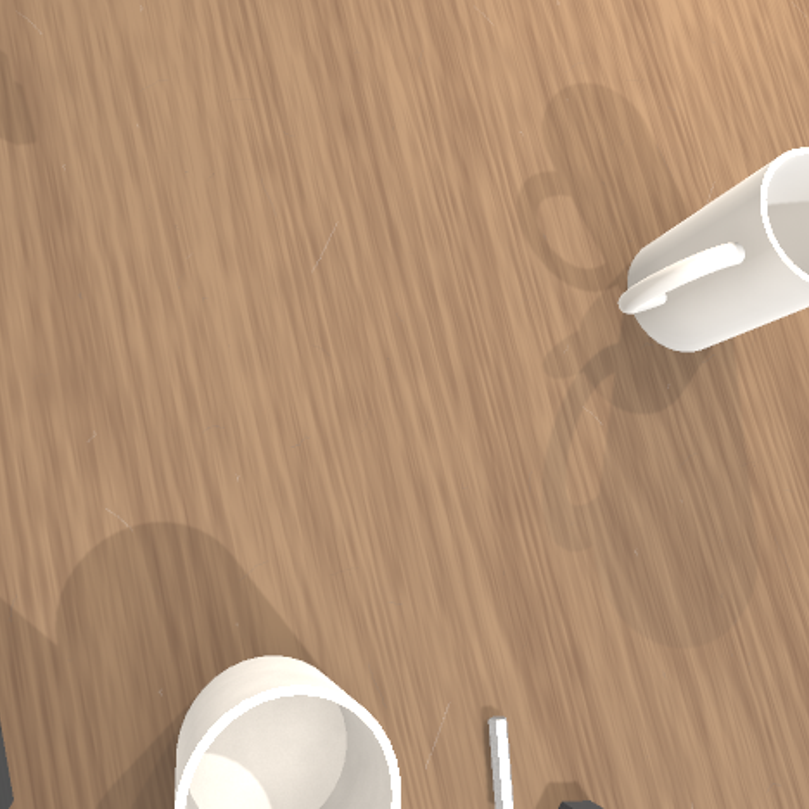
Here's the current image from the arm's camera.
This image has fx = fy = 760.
How far must the arm move sideways so the gripper is aligned with the mug @ (x=758, y=272)?

right by 15.3 centimetres

For the fingertips, which is closer: the spot at pixel (x=315, y=405) or the spot at pixel (x=410, y=71)?

the spot at pixel (x=315, y=405)

How far is the driver bit @ (x=500, y=763) from where the fingertips are?

~26.7 centimetres

